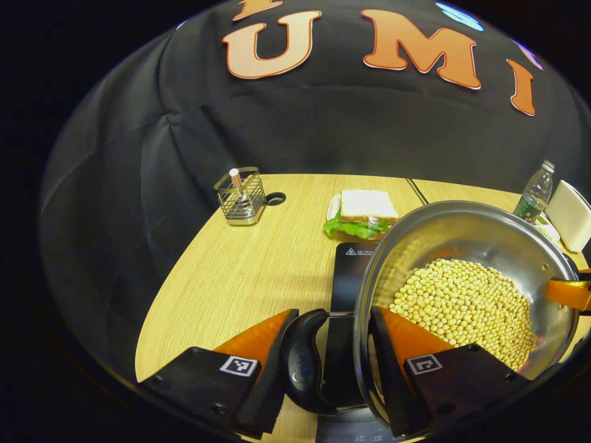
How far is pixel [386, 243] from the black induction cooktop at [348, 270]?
0.13 meters
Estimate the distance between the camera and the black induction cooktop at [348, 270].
0.25 meters
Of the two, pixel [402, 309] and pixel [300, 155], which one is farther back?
pixel [300, 155]
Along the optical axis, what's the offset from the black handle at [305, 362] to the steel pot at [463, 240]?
0.09 meters
